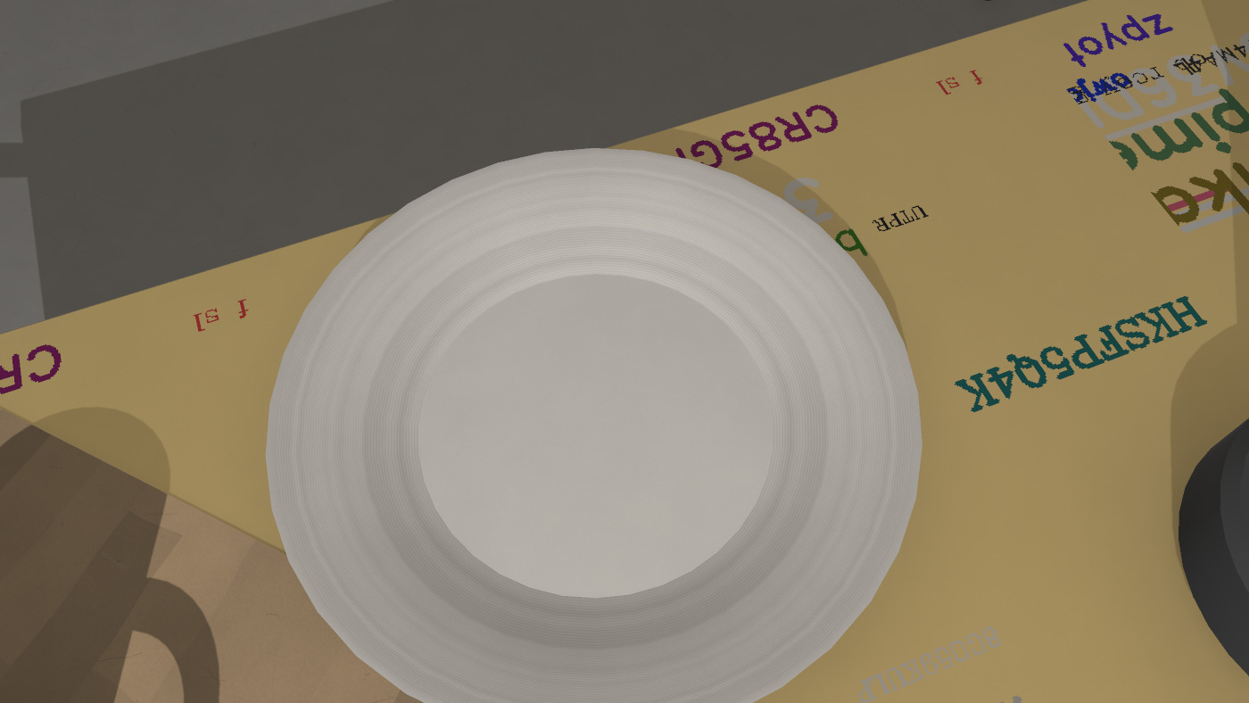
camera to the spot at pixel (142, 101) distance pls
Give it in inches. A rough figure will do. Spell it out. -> Sixty-two inches
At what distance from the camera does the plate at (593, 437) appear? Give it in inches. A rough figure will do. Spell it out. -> Fourteen inches
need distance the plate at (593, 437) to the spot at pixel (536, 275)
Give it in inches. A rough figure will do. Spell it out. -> Three inches
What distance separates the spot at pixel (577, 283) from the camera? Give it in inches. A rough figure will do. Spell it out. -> Fifteen inches
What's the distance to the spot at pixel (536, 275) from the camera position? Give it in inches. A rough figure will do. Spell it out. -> Fifteen inches
